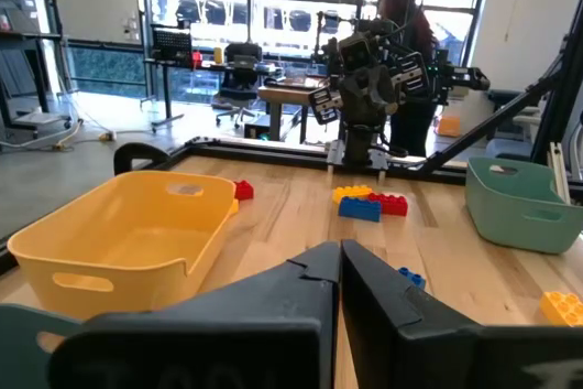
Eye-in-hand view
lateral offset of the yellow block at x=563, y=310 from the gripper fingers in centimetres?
Right by 25 cm
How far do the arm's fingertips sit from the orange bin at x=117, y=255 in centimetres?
37 cm
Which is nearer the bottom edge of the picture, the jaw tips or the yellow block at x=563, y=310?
The yellow block at x=563, y=310
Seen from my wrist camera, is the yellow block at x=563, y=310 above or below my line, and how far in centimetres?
Down by 17 cm
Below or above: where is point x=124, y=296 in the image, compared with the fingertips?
Below
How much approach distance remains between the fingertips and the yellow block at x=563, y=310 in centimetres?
20 cm
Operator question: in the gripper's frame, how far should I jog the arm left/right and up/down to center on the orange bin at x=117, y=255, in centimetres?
Left by 22 cm, then down by 15 cm
